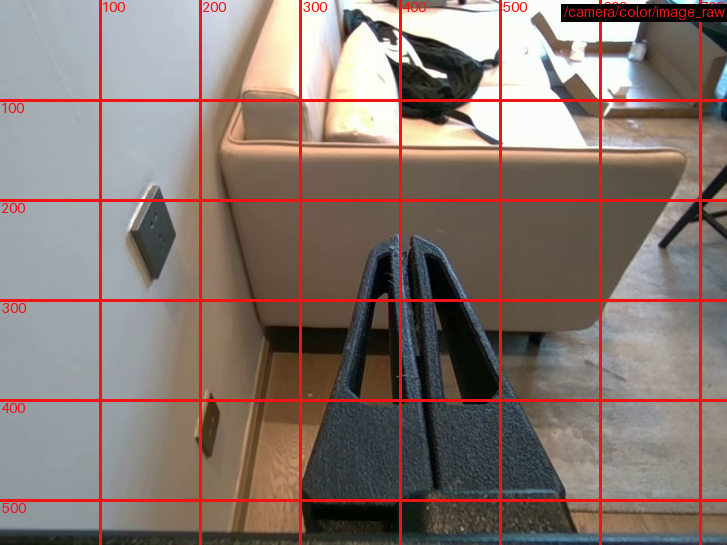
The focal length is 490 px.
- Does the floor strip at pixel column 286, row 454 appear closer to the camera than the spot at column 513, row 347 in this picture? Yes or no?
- yes
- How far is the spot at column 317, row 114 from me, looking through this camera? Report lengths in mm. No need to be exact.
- about 971 mm
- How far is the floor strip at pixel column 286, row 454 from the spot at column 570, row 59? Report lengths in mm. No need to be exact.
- about 2464 mm
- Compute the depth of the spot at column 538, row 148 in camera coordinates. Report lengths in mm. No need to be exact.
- about 884 mm
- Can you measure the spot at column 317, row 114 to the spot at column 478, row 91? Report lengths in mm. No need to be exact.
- about 747 mm
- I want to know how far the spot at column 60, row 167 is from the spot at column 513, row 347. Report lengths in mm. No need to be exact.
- about 1210 mm
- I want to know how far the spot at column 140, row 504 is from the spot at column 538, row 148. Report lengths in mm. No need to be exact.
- about 815 mm
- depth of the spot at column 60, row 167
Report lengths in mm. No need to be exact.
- about 422 mm
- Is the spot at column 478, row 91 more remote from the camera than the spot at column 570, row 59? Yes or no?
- no
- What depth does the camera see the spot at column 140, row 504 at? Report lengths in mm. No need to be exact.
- about 583 mm
